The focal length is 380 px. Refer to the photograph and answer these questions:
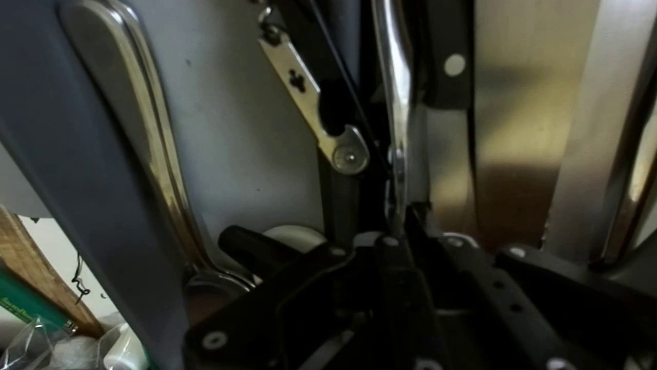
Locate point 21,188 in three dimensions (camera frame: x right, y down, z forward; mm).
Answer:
(-156, 1, 190)

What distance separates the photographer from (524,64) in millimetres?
129

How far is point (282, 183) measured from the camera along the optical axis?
0.609 ft

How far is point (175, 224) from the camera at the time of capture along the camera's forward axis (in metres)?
0.189

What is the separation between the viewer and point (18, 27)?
0.414ft

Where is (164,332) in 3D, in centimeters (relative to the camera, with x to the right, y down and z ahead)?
(-9.7, 8.5, 21.9)

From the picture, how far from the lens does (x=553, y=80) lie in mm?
131

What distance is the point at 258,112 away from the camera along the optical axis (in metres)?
0.161

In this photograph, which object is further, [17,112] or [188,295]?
[188,295]

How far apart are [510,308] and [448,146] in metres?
0.079

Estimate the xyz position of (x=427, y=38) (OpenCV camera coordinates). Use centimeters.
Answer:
(3.3, -5.1, 12.8)

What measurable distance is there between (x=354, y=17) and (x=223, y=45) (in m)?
0.052

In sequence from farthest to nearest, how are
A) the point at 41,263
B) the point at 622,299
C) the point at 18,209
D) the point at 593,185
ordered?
the point at 41,263, the point at 18,209, the point at 593,185, the point at 622,299

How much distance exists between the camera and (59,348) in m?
0.266

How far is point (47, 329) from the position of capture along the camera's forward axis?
0.260 meters

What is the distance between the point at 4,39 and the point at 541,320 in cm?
17.6

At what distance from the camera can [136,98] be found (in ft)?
0.502

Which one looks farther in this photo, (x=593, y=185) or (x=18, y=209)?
(x=18, y=209)

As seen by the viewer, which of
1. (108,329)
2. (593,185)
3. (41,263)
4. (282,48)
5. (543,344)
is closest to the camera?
(543,344)

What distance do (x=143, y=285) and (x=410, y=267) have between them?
15.5 cm

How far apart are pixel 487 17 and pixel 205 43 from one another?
100 millimetres

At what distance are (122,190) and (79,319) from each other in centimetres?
16.7

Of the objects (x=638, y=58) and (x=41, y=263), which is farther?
(x=41, y=263)
